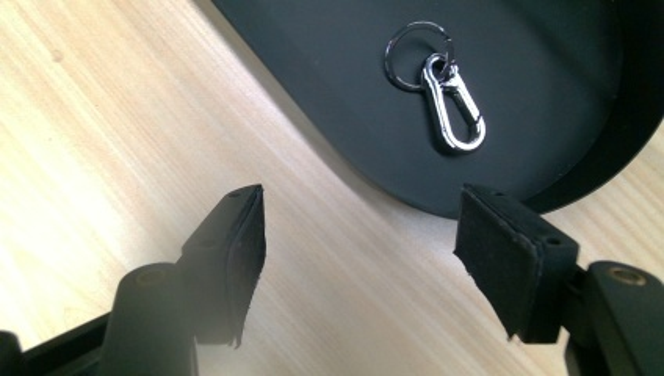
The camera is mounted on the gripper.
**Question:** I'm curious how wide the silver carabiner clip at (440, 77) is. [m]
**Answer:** It's about 0.020 meters across.

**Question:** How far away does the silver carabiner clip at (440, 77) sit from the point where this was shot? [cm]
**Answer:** The depth is 16.1 centimeters.

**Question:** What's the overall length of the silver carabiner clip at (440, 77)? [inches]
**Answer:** About 1.9 inches, I think.

